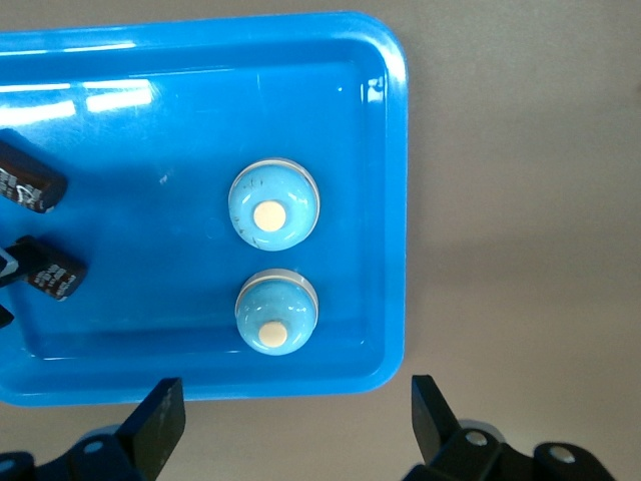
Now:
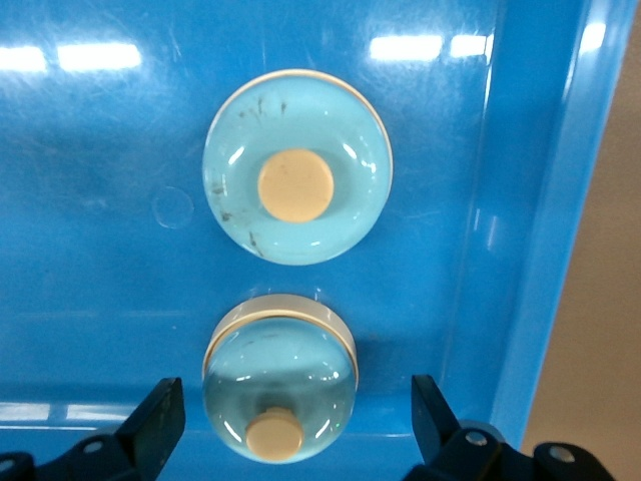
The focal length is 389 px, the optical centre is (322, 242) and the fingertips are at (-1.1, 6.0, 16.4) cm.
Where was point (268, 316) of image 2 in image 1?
[267, 279]
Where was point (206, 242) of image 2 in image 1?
[232, 244]
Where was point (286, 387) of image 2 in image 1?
[277, 311]
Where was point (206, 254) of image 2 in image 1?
[233, 250]
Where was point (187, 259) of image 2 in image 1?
[223, 253]
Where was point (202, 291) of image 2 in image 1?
[232, 269]
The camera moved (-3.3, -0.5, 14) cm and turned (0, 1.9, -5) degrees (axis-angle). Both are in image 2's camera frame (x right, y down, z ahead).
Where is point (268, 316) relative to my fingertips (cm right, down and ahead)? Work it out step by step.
Match in image 1: (267, 279)
Lens distortion: small
With the camera's turn undone = (267, 279) rotated by (0, -1.9, 5) degrees = (251, 274)
Parallax in y = 274 - 316 = -42 px
Pixels from centre = 274 - 242 = 32 px
Depth = (focal length * move down - pixels from centre * move ahead) / parallax = (389 * (-0.5) - 32 * 14) / (-42) = (-194.5 - 448) / (-42) = -642.5 / (-42) = 15.3 cm
Right of the camera = (x - centre x) * depth / focal length = (268 - 322) * 15.3 / 389 = -2.1 cm
Down from the camera = (y - centre y) * depth / focal length = (316 - 242) * 15.3 / 389 = 2.9 cm
Offset = (right, down, depth) - fingertips = (-2.1, 2.9, 15.3) - (-1.1, 6.0, 16.4) = (-1.0, -3.1, -1.1) cm
Between the fingers? no
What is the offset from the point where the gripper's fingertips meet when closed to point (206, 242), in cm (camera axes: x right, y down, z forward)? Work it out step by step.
Match in image 1: (232, 244)
Lens distortion: small
With the camera's turn undone = (232, 244) rotated by (0, -1.9, 5) degrees = (218, 236)
Parallax in x = 218 - 206 = 12 px
Pixels from centre = 218 - 322 = -104 px
Depth = (focal length * move right - pixels from centre * move ahead) / parallax = (389 * (-3.3) - (-104) * 14) / 12 = (-1283.7 - (-1456)) / 12 = 172.3 / 12 = 14.4 cm
Right of the camera = (x - centre x) * depth / focal length = (206 - 322) * 14.4 / 389 = -4.3 cm
Down from the camera = (y - centre y) * depth / focal length = (242 - 242) * 14.4 / 389 = 0.0 cm
Offset = (right, down, depth) - fingertips = (-4.3, 0.0, 14.4) - (-1.1, 6.0, 16.4) = (-3.2, -6.0, -2.0) cm
Between the fingers? no
